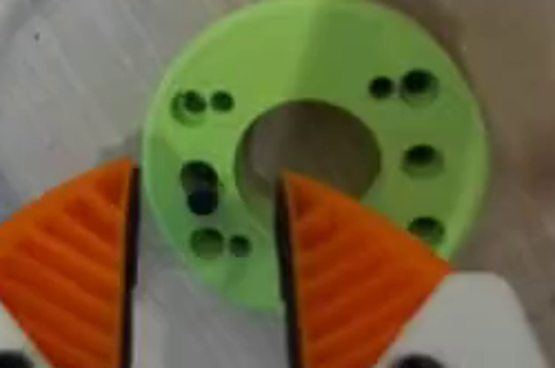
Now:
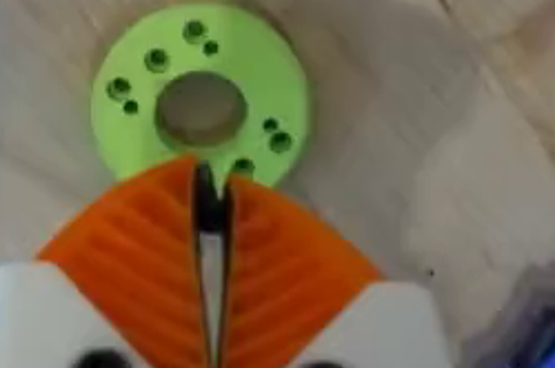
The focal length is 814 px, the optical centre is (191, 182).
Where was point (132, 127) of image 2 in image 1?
hidden
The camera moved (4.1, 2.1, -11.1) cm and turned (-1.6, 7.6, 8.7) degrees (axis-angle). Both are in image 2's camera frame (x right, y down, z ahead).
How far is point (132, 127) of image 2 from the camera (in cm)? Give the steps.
Match in image 1: hidden, so can't triangulate
Depth by eye ≈ 32.8 cm
